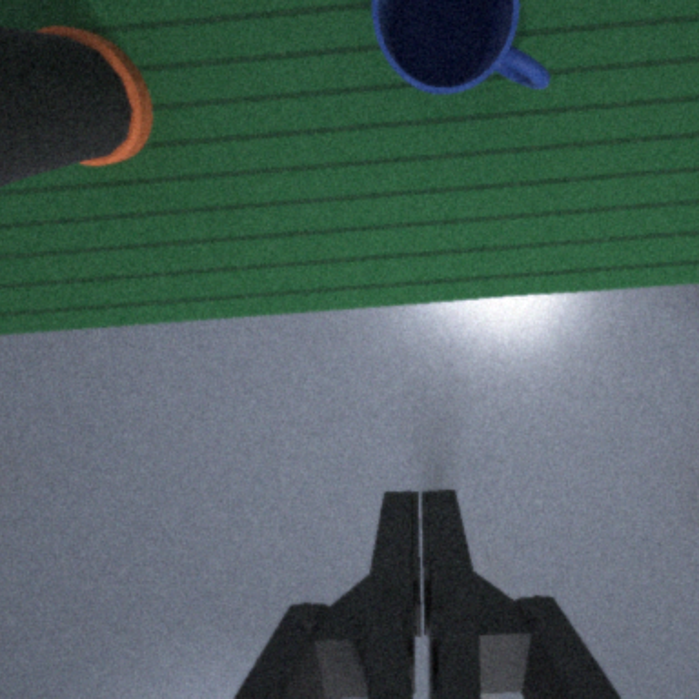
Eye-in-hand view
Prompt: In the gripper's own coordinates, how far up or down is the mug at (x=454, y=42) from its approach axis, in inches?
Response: Up by 5 inches

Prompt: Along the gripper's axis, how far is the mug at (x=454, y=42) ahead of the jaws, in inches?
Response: Approximately 13 inches

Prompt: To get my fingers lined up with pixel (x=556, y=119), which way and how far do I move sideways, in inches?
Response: Right by 4 inches

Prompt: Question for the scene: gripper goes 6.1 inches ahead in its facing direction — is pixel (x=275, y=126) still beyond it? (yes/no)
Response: Yes

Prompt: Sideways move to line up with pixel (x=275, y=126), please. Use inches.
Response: Left by 4 inches

